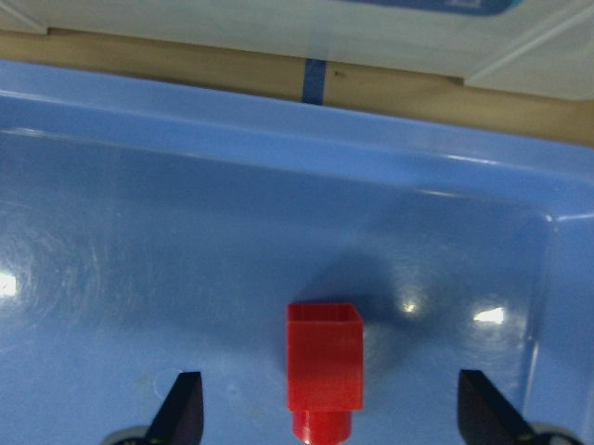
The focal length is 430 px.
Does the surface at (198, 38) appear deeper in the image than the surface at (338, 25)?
Yep.
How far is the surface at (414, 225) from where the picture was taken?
Approximately 205 millimeters.
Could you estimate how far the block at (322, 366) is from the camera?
Approximately 172 millimeters.
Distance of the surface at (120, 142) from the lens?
Approximately 197 millimeters.
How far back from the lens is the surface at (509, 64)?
Approximately 170 millimeters.
